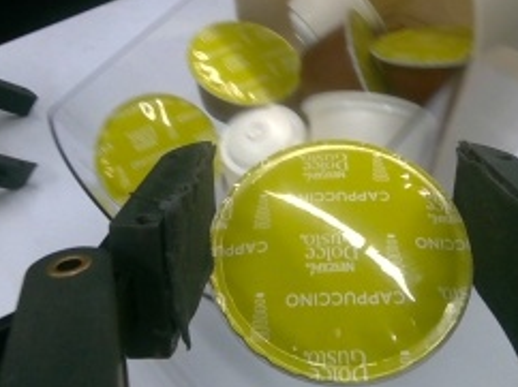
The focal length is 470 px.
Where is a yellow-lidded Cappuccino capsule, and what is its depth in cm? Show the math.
Location: (341, 279)
Endpoints: (215, 261), (469, 261)
Span in the image = 469 − 215 = 254 px
True span ≈ 4.9 cm
Distance from the camera = focal length × true span ÷ span in the image = 470 × 4.9 ÷ 254 = 9.1 cm
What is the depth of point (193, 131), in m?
0.20
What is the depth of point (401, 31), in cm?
20.9
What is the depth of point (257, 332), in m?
0.08
